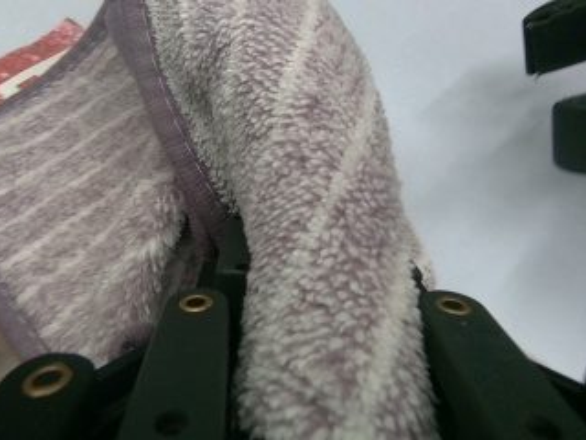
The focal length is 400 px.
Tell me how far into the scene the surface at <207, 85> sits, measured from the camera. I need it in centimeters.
9.6
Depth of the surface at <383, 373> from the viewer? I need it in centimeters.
6.2
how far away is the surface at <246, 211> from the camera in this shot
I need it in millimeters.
84
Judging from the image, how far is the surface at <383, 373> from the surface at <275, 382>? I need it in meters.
0.017
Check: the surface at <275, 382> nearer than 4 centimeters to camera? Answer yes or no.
No.
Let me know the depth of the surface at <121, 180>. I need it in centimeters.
12.7
